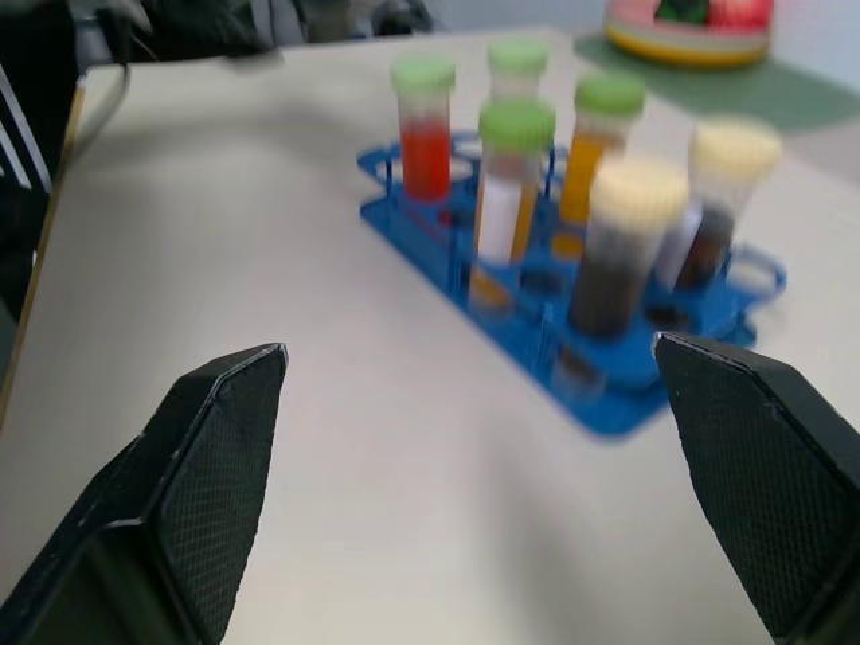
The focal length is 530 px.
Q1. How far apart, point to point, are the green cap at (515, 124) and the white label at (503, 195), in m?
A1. Roughly 0.033 m.

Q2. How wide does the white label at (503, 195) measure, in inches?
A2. Roughly 0.7 in.

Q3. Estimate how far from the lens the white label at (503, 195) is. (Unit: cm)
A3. Roughly 25.2 cm.

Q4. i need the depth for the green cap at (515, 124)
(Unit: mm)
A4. Roughly 232 mm.

